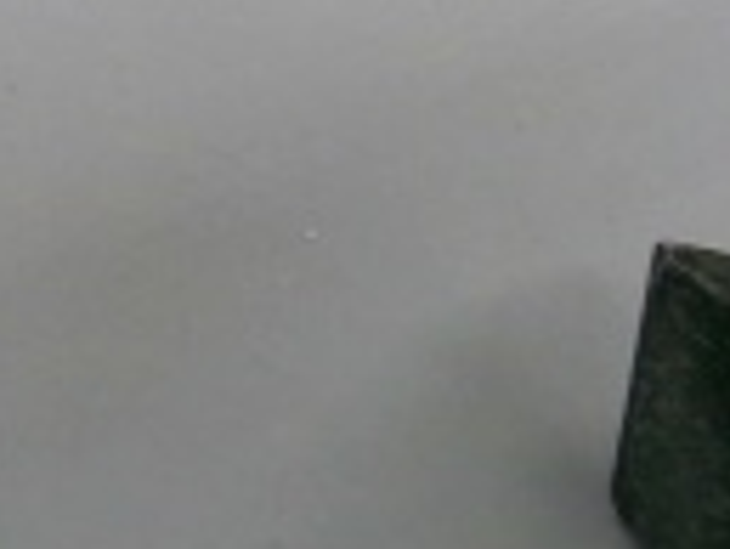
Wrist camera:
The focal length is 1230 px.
Prompt: Give me the depth of point (715, 25). I need it in inches. Round it. Number only.
Response: 6

Prompt: Could you estimate how far point (348, 546) is from the camera? I need it in inches. Round it. Number only.
Response: 4

Prompt: Judge whether point (438, 65) lies more than 7.1 inches away from the camera. Write 1 for yes and 0 for no.
Response: 0

Prompt: how far past point (132, 297) is point (698, 19), depth-wise
I need it in inches. Round it. Number only.
Response: 1

